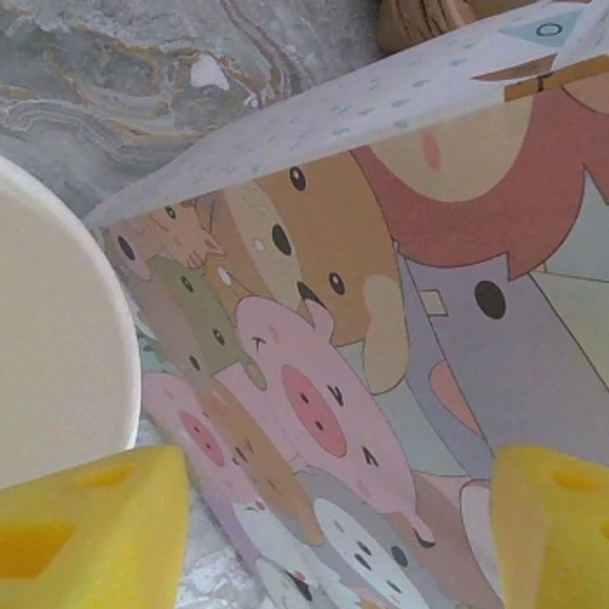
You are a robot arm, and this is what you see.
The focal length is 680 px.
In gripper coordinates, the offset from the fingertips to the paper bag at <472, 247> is 2.3 cm to the right, 1.8 cm up and 3.6 cm forward.
